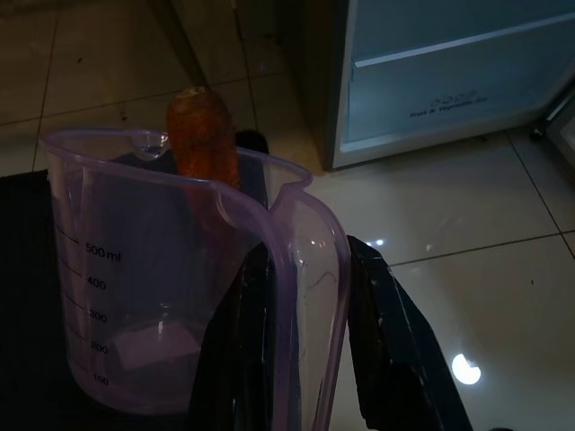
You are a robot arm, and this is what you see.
In this image, the depth of the surface at (x=224, y=358) is roughly 6.7 cm.
The depth of the surface at (x=112, y=110) exceeds that of the surface at (x=503, y=34) by 37.1 cm.
The Euclidean distance from the surface at (x=415, y=135) to the surface at (x=251, y=291) measures 79.7 cm.
The camera is separated from the surface at (x=373, y=271) by 8.3 cm.
